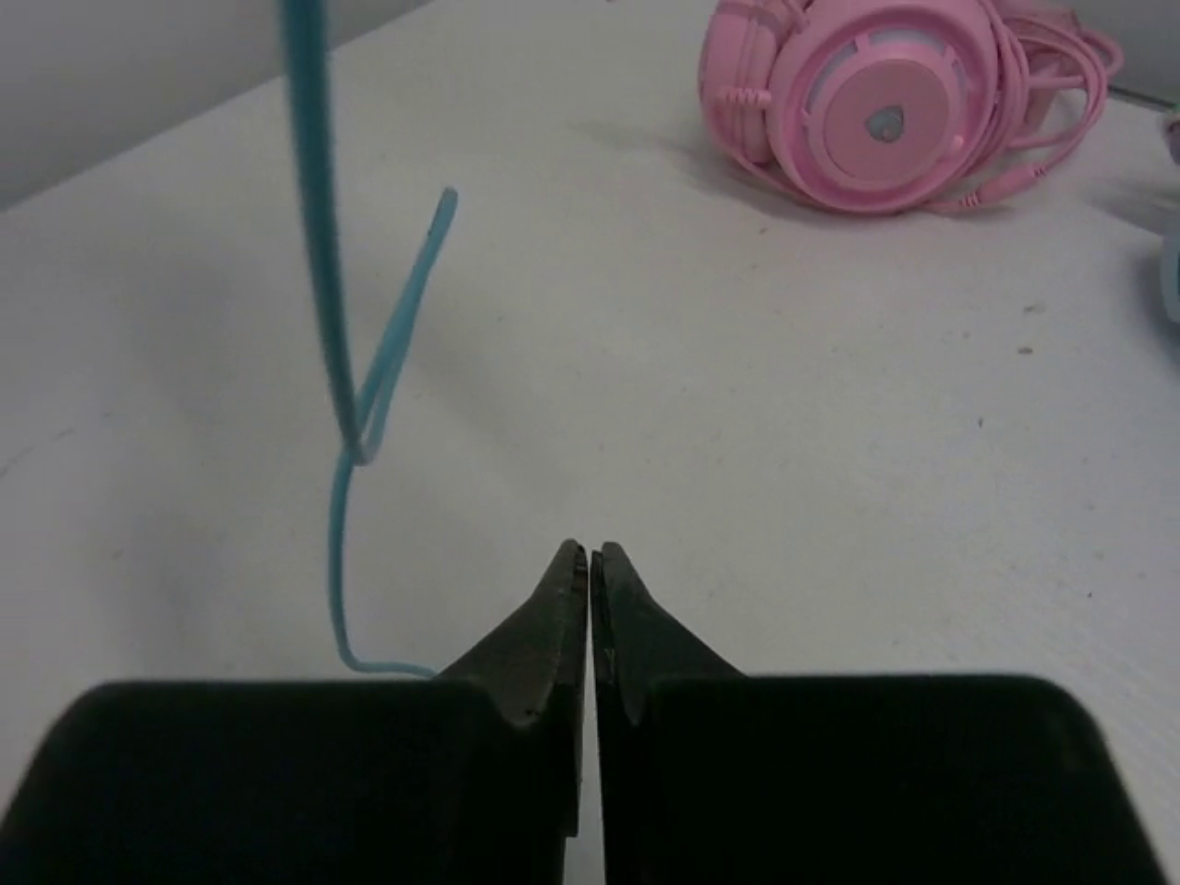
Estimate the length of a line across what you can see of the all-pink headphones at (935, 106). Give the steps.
Actual span ≈ 17.9 cm
Edge pixels: (703, 106), (1103, 106)
Span in pixels = 1103 - 703 = 400 px
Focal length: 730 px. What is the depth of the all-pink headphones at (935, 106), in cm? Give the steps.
Distance from the camera = focal length · actual span / span in pixels = 730 · 17.9 / 400 = 32.7 cm
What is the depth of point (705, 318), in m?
0.345
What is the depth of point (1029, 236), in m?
0.350
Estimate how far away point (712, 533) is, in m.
0.276
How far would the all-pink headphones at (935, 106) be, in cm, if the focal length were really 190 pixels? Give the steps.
Distance from the camera = focal length · actual span / span in pixels = 190 · 17.9 / 400 = 8.5 cm
